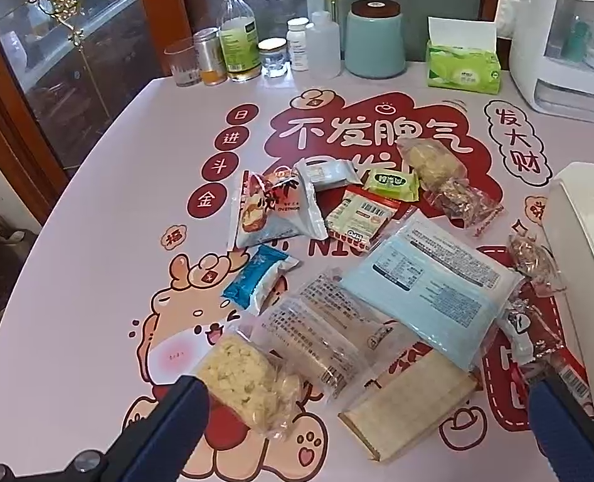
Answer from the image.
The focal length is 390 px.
distance the flat cracker pack at pixel (411,405) to pixel (442,429) (cm): 3.8
depth order the covered white appliance at pixel (586,41) vs the flat cracker pack at pixel (411,405) - farther: covered white appliance
the teal jar at pixel (374,38) depth from viewpoint (cm): 58.8
extra camera distance the tissue box at pixel (463,63) compared to the pale blue packet at pixel (429,286) (cm): 21.8
viewer distance to pixel (235,105) (cm): 65.0
nearer the camera, pixel (150,326) or pixel (577,313): pixel (577,313)
